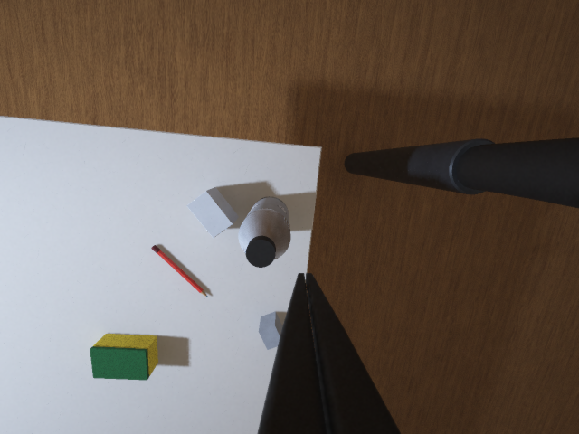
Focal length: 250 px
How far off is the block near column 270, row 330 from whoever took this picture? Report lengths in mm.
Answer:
433 millimeters.
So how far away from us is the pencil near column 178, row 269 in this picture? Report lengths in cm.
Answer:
The pencil near column 178, row 269 sits about 44 centimeters away.
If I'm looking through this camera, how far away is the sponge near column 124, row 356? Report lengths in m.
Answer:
Around 0.44 meters.
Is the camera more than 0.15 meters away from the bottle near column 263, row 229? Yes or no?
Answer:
Yes.
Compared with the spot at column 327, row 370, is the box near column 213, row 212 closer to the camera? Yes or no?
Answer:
No.
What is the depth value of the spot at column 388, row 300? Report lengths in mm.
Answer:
Roughly 1254 millimeters.
